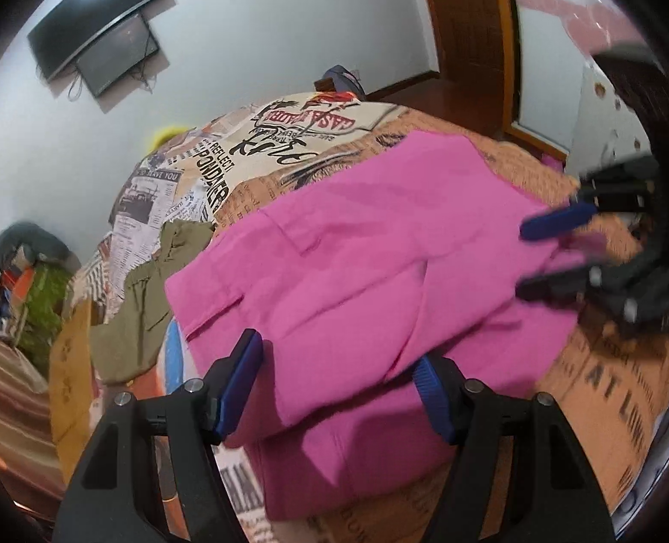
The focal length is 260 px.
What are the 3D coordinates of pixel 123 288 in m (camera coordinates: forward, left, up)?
(0.378, 0.397, -0.035)

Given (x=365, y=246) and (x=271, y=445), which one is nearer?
(x=271, y=445)

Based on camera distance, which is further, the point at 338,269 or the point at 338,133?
the point at 338,133

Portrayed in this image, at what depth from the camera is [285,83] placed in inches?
48.98

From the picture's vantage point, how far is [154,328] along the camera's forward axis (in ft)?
1.030

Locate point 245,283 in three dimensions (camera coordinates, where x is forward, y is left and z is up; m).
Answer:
(0.161, 0.057, -0.008)

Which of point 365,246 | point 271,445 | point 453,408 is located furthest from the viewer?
point 365,246

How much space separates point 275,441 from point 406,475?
62mm

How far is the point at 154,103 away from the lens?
0.893m

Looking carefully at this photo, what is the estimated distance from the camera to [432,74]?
5.587ft

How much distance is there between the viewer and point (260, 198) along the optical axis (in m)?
0.288

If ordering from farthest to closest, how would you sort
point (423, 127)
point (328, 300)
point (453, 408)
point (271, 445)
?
1. point (423, 127)
2. point (328, 300)
3. point (271, 445)
4. point (453, 408)

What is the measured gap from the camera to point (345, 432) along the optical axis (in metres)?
0.099

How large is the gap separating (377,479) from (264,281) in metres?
0.126

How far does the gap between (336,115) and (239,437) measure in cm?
50.4

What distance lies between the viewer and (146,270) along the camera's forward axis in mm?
389

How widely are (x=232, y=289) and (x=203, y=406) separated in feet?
0.334

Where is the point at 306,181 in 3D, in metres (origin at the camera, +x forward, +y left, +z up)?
(0.297, 0.033, 0.106)

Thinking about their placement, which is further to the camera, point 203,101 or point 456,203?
point 203,101

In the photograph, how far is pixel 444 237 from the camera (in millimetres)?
162

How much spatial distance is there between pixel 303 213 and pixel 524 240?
15.6 centimetres

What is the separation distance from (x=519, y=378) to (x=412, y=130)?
1.075 ft

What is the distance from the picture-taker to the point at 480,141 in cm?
30.7
